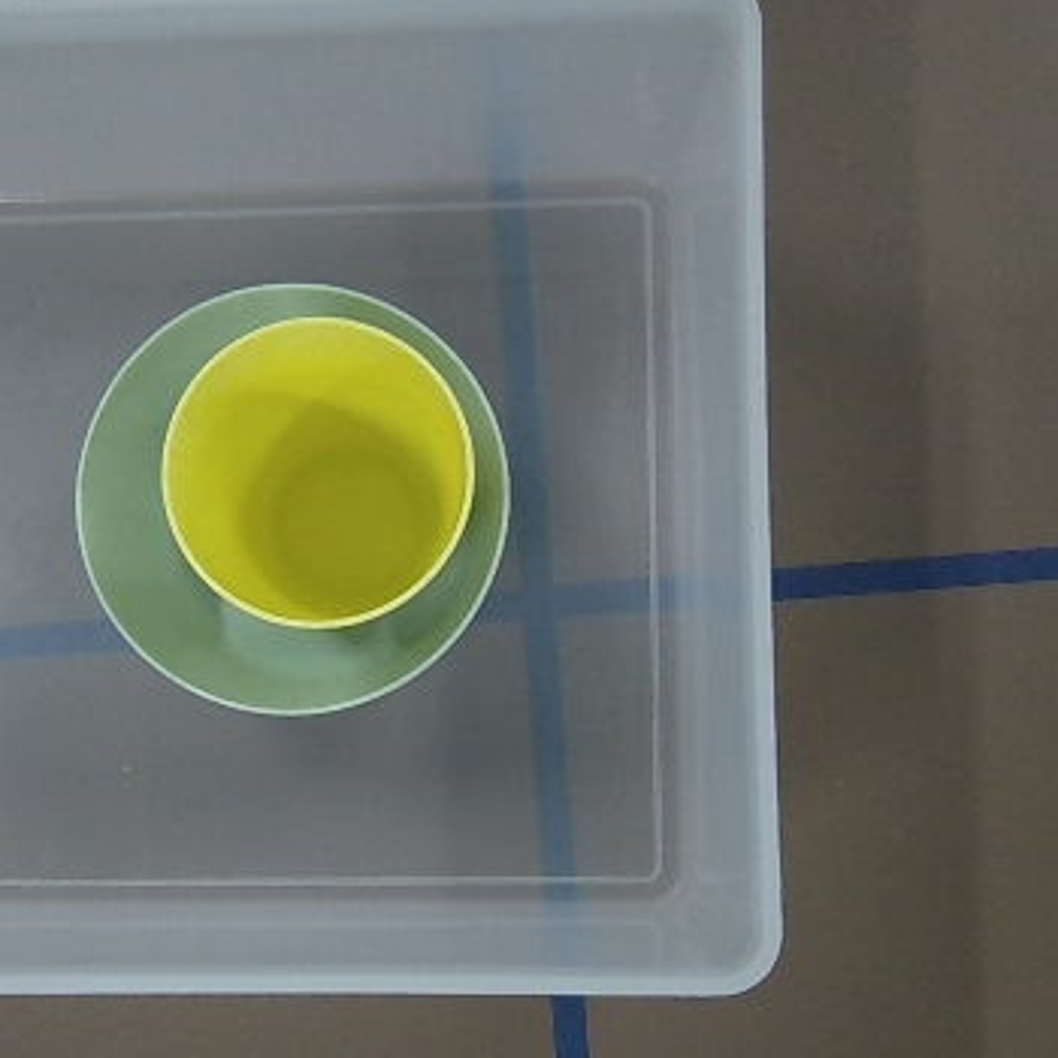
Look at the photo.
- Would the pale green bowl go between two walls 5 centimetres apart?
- no
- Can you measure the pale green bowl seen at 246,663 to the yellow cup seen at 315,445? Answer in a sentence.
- The estimated distance from the yellow cup seen at 315,445 to the pale green bowl seen at 246,663 is 6.9 centimetres.
